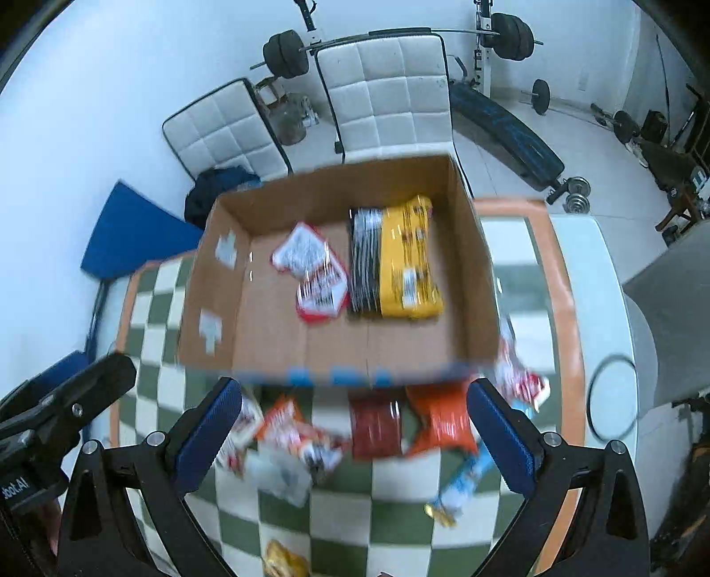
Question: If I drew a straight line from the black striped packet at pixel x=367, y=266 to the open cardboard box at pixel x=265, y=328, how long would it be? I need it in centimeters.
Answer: Around 16.3 cm.

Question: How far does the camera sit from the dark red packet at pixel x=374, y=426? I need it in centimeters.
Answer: Around 28.9 cm.

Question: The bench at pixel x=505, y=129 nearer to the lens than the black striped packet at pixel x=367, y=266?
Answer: No.

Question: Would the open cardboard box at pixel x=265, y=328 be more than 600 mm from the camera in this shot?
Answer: No.

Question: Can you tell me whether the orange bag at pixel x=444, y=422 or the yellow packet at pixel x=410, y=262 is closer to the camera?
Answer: The orange bag.

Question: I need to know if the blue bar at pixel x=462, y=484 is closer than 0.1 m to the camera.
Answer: No.

